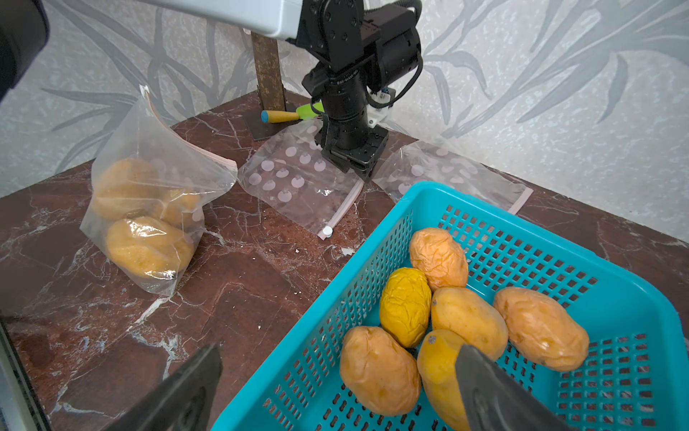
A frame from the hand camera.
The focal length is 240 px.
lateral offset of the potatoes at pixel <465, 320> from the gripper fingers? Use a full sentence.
The lateral move that lines the hand up with the potatoes at pixel <465, 320> is 135 millimeters right.
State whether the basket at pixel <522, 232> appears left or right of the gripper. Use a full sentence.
For alignment with the basket at pixel <522, 232>, the direction of travel is right.
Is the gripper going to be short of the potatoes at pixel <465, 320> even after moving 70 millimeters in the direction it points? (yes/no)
yes
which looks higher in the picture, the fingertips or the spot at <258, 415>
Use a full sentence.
The fingertips are higher in the picture.
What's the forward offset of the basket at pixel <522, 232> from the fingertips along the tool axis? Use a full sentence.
Looking down the gripper's axis, the fingertips are behind the basket at pixel <522, 232> by 186 millimeters.
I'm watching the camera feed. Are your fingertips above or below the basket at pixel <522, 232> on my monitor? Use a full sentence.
In the shot, the fingertips are below the basket at pixel <522, 232>.
